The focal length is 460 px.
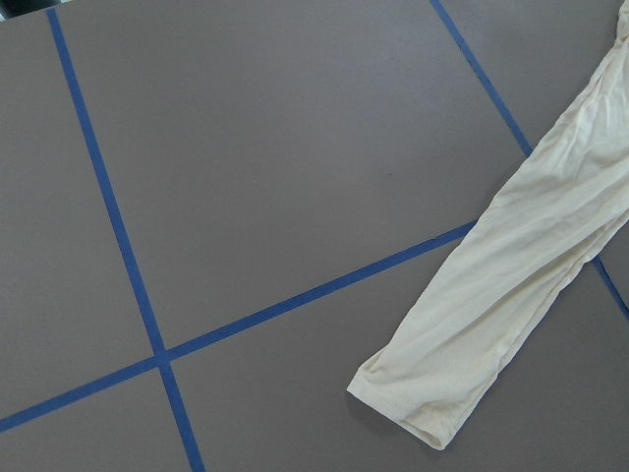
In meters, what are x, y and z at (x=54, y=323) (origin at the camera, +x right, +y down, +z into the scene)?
(-0.225, 0.073, 0.395)

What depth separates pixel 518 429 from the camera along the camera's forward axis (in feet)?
1.267

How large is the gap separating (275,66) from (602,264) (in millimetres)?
379

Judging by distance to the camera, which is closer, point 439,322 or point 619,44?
point 439,322

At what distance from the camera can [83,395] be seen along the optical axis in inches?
14.90

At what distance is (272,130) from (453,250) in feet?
0.697

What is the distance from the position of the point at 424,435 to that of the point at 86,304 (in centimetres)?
31.0

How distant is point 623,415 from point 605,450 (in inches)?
1.38

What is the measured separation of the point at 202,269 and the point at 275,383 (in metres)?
0.120

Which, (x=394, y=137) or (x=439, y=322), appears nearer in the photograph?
(x=439, y=322)

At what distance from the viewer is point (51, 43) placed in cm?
47.8

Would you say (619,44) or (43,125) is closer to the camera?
(43,125)

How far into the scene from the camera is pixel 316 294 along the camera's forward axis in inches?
16.25

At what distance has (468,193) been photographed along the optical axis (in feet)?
1.472

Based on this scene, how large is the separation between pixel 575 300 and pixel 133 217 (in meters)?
0.417

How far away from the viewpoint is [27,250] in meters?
0.412

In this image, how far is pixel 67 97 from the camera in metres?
0.460

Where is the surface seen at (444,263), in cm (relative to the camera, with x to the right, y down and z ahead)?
(12.0, 2.2, 42.1)

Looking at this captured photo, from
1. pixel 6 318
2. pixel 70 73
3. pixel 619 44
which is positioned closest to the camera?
pixel 6 318

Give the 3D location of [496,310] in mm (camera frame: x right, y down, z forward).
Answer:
(163, 64, 409)

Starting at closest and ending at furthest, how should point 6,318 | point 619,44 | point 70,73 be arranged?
point 6,318 → point 70,73 → point 619,44

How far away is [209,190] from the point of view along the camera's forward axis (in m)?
0.437

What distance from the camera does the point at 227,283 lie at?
0.412m
